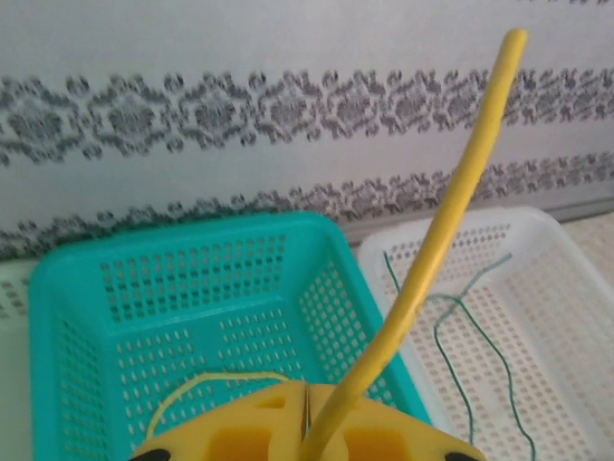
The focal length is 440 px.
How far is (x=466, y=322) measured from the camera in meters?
0.511

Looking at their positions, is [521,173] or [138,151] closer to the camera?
[138,151]

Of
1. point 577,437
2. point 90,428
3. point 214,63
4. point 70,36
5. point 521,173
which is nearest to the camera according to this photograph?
point 70,36

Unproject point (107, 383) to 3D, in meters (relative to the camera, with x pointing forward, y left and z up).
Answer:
(0.380, 0.176, -0.135)

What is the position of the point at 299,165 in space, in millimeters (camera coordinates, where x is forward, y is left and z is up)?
(417, 7, 61)

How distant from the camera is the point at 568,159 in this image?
60.0 centimetres

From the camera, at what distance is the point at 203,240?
384mm

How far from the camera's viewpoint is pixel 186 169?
14.51 inches

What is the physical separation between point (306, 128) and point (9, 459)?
36.1 centimetres

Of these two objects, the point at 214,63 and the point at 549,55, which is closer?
the point at 214,63

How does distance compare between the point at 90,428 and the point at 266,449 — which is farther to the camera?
the point at 90,428

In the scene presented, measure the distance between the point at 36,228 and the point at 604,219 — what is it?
0.780 meters

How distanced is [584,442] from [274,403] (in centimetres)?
51.5

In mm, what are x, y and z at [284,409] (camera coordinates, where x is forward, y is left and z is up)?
(77, 4, -32)

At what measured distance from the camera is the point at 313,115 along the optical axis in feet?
1.213

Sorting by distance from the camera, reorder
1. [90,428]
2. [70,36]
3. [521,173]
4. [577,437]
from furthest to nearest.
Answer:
[521,173] > [577,437] > [90,428] > [70,36]

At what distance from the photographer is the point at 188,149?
0.352m

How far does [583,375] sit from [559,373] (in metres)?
0.024

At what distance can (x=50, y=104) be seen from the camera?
281 millimetres

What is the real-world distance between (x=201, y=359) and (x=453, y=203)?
40.3 cm

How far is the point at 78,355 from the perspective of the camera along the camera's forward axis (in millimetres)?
346

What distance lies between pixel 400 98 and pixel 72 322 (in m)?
0.334

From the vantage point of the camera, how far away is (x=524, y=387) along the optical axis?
47.7 centimetres
